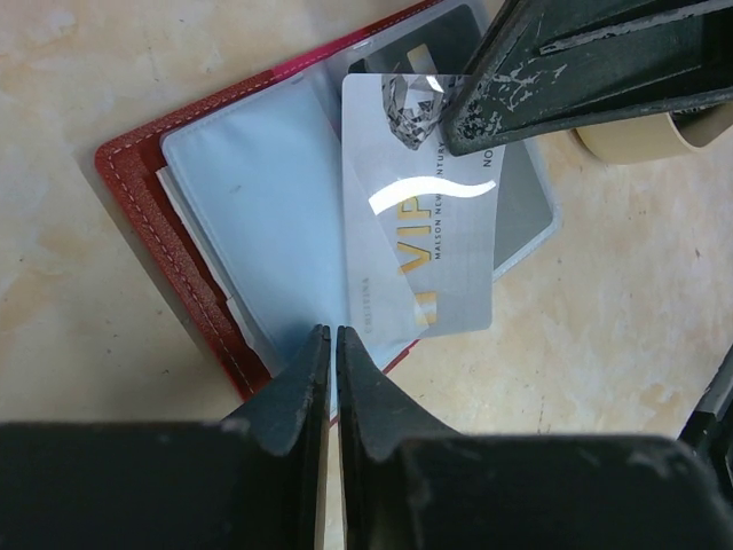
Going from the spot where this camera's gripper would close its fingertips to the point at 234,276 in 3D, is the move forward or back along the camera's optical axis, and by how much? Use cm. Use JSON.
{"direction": "back", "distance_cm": 1.8}

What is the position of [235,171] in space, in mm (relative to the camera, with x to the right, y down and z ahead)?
(-35, -28, 131)

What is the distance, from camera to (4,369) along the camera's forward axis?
107 mm

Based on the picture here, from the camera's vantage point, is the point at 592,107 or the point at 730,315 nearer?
the point at 592,107

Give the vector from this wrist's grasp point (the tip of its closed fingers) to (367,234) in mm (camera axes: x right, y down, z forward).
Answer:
(10, -32, 10)

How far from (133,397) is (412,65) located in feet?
0.427

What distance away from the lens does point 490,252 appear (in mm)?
175

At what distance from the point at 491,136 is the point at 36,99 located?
123mm

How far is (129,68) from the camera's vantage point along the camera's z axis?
0.125 metres

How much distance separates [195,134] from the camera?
0.402ft

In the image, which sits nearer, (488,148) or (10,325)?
(10,325)

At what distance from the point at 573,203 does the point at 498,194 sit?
0.088 m

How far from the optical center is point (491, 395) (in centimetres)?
21.1

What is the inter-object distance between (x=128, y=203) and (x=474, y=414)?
15.4 cm

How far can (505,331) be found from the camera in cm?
21.7

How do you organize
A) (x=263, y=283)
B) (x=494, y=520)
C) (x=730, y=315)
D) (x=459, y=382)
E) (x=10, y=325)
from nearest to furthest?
(x=494, y=520) → (x=10, y=325) → (x=263, y=283) → (x=459, y=382) → (x=730, y=315)

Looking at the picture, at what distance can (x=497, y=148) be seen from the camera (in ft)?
0.538

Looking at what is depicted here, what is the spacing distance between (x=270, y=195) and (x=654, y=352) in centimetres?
26.4

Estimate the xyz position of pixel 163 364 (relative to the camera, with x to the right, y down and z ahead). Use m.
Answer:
(-0.055, 0.024, 0.129)

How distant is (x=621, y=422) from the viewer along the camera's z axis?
27.7 centimetres

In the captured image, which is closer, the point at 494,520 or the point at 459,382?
the point at 494,520

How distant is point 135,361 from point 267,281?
40 millimetres

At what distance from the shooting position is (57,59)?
11.4cm

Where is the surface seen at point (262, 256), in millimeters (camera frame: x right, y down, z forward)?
(-29, -5, 137)

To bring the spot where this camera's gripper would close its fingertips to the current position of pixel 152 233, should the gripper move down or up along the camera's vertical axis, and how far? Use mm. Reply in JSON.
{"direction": "up", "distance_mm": 30}

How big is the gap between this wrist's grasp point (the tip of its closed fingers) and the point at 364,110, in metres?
0.070

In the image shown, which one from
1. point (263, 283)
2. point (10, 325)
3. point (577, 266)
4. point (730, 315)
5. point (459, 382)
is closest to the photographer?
point (10, 325)
